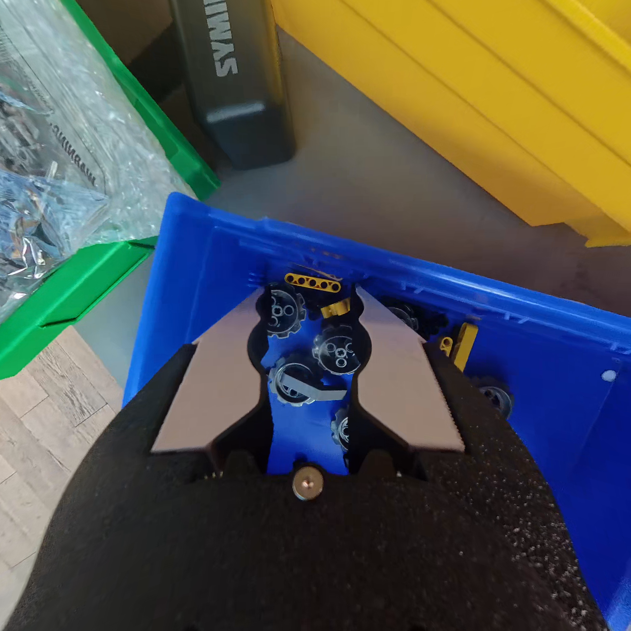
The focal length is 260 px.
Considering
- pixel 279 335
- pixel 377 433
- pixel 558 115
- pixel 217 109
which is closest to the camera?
pixel 377 433

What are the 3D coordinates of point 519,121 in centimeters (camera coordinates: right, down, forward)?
(8.6, -8.2, 11.2)

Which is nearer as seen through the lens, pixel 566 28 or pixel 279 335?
pixel 566 28

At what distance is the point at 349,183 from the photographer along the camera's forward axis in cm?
18.4

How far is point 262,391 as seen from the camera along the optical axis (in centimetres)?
7.6

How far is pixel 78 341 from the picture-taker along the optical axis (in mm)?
933

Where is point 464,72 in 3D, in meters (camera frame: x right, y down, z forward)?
(0.061, -0.100, 0.109)

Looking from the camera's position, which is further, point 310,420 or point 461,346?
point 310,420

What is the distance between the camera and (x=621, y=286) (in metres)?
0.182

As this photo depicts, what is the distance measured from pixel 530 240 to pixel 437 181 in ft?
0.248

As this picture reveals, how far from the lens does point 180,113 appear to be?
0.184 m

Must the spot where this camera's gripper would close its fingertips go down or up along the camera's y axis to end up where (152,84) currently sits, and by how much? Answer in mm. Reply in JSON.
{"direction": "up", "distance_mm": 145}

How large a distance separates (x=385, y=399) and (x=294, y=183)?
6.50 inches

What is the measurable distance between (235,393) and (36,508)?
1616mm

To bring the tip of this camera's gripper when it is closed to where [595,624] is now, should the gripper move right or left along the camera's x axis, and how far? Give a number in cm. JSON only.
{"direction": "right", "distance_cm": 4.2}

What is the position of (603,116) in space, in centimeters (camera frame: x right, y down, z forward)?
(9.7, -6.7, 8.9)

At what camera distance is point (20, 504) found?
3.408ft

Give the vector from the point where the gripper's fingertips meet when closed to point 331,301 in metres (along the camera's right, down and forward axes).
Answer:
(0.011, 0.005, 0.029)

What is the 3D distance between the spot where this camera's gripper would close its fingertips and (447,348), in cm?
10.5

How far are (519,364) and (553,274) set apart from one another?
6.7 centimetres

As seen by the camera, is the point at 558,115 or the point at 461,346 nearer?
the point at 558,115

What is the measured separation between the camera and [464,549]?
4.4cm

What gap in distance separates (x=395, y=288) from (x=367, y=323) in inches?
1.71

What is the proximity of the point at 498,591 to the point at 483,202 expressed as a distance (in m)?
0.203

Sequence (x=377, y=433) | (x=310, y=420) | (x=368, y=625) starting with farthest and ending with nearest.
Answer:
(x=310, y=420)
(x=377, y=433)
(x=368, y=625)

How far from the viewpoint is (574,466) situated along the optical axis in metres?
0.195

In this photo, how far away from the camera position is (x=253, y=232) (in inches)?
4.14
